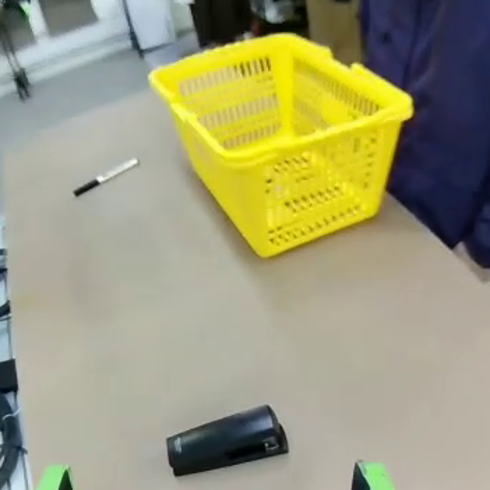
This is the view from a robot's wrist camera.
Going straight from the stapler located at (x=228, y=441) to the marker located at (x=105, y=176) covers 617 millimetres.
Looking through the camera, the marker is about 908 millimetres away.
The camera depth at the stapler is 470 millimetres.
